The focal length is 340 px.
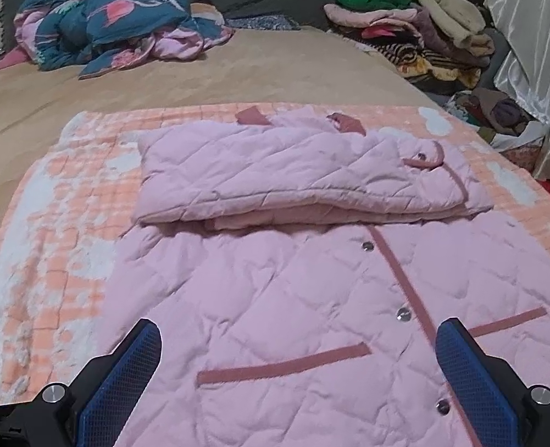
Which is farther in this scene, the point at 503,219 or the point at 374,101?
the point at 374,101

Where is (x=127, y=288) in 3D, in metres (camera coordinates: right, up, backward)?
(-0.138, -0.059, -0.291)

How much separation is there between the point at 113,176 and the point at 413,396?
1.612ft

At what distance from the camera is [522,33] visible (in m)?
1.32

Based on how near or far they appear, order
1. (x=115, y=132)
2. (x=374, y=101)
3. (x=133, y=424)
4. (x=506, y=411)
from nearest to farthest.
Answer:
(x=506, y=411)
(x=133, y=424)
(x=115, y=132)
(x=374, y=101)

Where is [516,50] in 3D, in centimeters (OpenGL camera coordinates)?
(136.8, 101.5, -139.0)

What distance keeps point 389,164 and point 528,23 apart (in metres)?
1.86

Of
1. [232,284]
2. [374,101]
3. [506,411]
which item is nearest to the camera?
[506,411]

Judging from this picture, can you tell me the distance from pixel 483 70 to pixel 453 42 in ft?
1.07

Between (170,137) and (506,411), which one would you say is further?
(170,137)

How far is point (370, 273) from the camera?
1.103 feet

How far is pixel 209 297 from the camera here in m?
0.30

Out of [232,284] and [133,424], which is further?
[232,284]

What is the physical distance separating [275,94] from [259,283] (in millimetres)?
620

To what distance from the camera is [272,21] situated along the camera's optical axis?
5.506ft

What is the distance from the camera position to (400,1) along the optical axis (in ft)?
4.82

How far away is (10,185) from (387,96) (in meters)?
0.95

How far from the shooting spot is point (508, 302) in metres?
0.31

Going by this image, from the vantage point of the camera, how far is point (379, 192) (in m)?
0.40

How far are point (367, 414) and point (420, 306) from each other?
0.422 ft

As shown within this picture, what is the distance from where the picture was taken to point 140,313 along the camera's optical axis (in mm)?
272

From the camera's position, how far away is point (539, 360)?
0.821 feet

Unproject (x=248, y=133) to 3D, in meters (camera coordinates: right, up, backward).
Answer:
(-0.037, 0.122, -0.449)
